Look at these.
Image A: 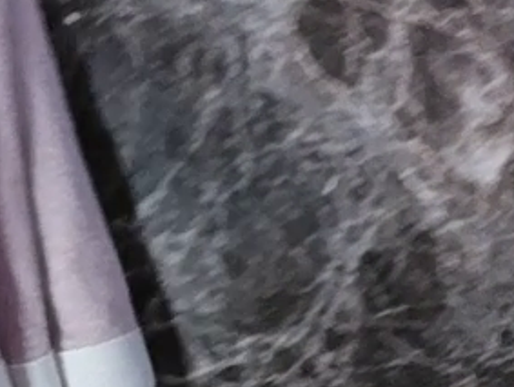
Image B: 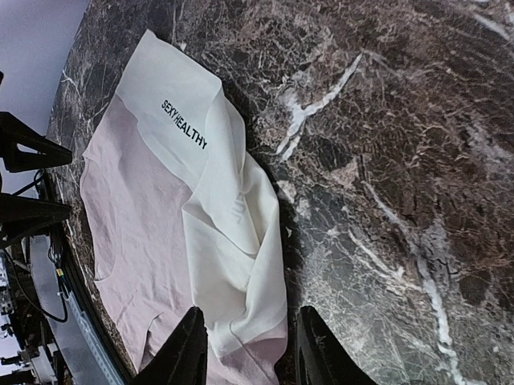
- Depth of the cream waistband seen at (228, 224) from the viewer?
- 154 mm
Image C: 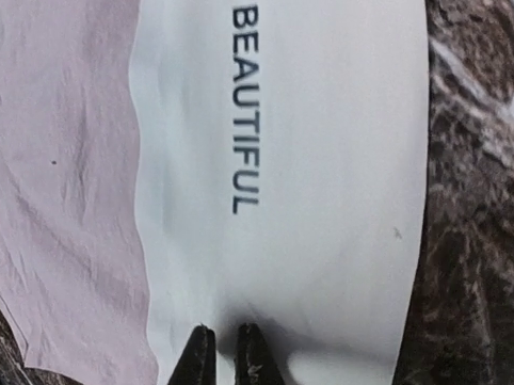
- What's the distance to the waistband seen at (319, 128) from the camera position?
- 76 mm
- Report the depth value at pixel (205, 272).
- 99 mm
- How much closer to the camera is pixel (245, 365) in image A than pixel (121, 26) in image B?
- 169 mm
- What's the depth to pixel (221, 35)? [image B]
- 170 mm
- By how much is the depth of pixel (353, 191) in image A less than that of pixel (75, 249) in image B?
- 273 mm
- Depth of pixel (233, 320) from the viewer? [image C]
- 97 mm
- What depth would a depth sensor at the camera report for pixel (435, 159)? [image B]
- 102 mm
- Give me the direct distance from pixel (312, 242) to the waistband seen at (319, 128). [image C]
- 26 mm
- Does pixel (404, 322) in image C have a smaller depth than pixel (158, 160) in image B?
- Yes
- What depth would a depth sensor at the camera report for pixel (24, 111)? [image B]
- 429 mm
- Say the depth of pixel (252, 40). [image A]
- 91 mm
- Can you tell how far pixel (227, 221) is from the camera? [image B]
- 154 mm
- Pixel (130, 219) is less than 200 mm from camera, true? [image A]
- Yes
